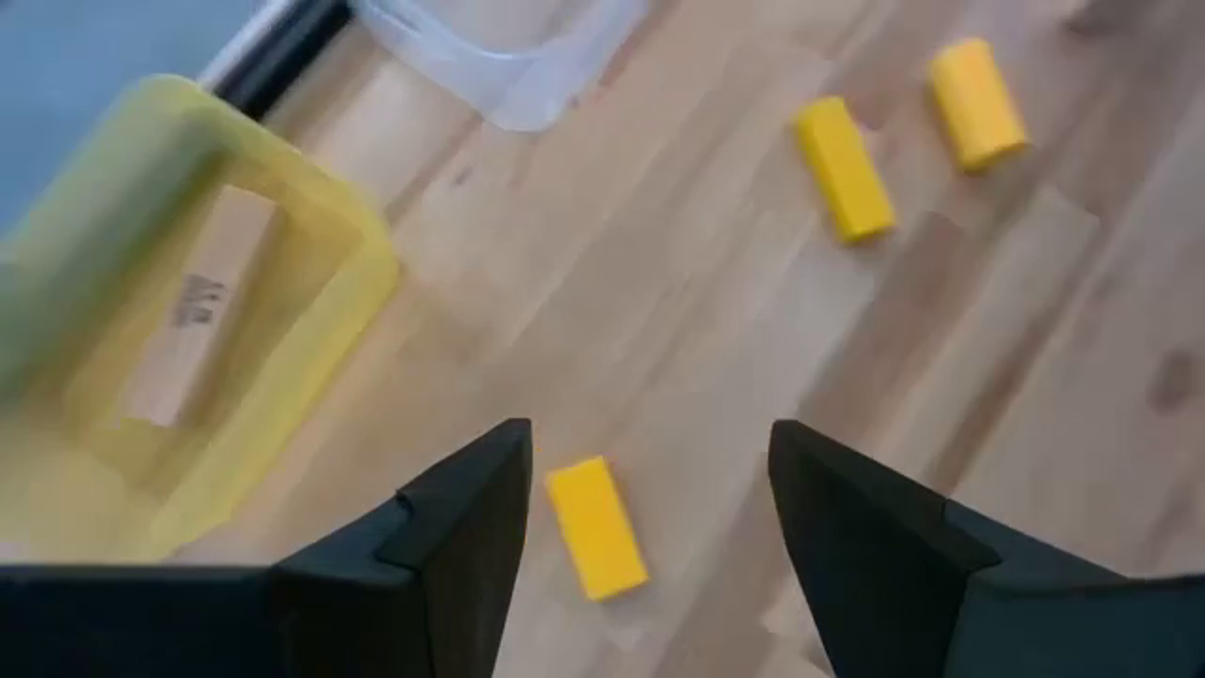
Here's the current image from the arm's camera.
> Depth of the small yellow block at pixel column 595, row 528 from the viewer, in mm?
284mm, roughly.
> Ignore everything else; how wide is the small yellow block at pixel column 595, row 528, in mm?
My estimate is 30mm.
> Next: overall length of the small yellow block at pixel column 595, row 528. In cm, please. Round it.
I'd guess 6cm.
